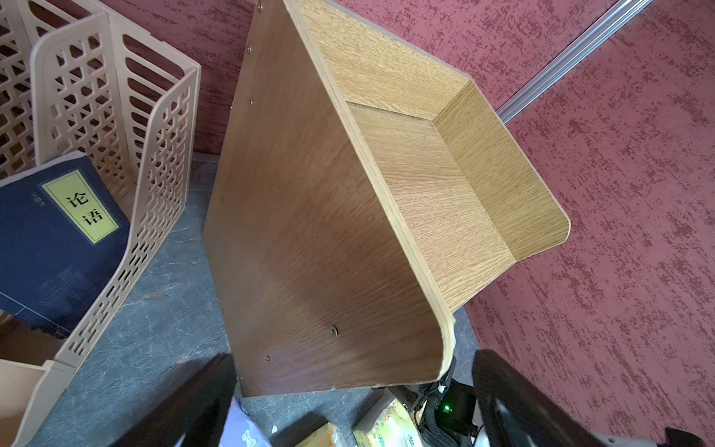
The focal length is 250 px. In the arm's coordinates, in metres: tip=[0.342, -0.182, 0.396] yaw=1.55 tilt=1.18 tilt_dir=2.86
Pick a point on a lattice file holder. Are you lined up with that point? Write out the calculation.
Lattice file holder: at (115, 86)
Going straight down, the gripper lands at: (211, 402)
Error right in the picture ≈ -0.210 m
Error up in the picture ≈ 0.269 m
Picture right, in the arm's axes = (cos(yaw), sin(yaw)) = (cos(1.55), sin(1.55)) = (0.021, 1.000)
Picture up, in the arm's axes = (-sin(yaw), cos(yaw)) = (-1.000, 0.021)
Move = error right · picture right + error up · picture up = -0.210 · (0.021, 1.000) + 0.269 · (-1.000, 0.021) = (-0.273, -0.204) m
Target = tip + move = (0.342, -0.182) + (-0.273, -0.204) = (0.069, -0.386) m
Length of the move = √((-0.273)² + (-0.204)²) = 0.341 m
Lined up (within 0.02 m)? 0.341 ≥ 0.02, so no
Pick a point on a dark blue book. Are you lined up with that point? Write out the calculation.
Dark blue book: at (63, 219)
Going straight down, the gripper lands at: (211, 402)
Error right in the picture ≈ -0.206 m
Error up in the picture ≈ 0.145 m
Picture right, in the arm's axes = (cos(yaw), sin(yaw)) = (cos(1.55), sin(1.55)) = (0.021, 1.000)
Picture up, in the arm's axes = (-sin(yaw), cos(yaw)) = (-1.000, 0.021)
Move = error right · picture right + error up · picture up = -0.206 · (0.021, 1.000) + 0.145 · (-1.000, 0.021) = (-0.149, -0.203) m
Target = tip + move = (0.342, -0.182) + (-0.149, -0.203) = (0.193, -0.385) m
Length of the move = √((-0.149)² + (-0.203)²) = 0.252 m
Lined up (within 0.02 m)? 0.252 ≥ 0.02, so no
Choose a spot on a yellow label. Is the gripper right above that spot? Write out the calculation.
Yellow label: at (68, 190)
Going straight down, the gripper lands at: (211, 402)
Error right in the picture ≈ -0.206 m
Error up in the picture ≈ 0.163 m
Picture right, in the arm's axes = (cos(yaw), sin(yaw)) = (cos(1.55), sin(1.55)) = (0.021, 1.000)
Picture up, in the arm's axes = (-sin(yaw), cos(yaw)) = (-1.000, 0.021)
Move = error right · picture right + error up · picture up = -0.206 · (0.021, 1.000) + 0.163 · (-1.000, 0.021) = (-0.167, -0.203) m
Target = tip + move = (0.342, -0.182) + (-0.167, -0.203) = (0.175, -0.385) m
Length of the move = √((-0.167)² + (-0.203)²) = 0.263 m
Lined up (within 0.02 m)? 0.263 ≥ 0.02, so no
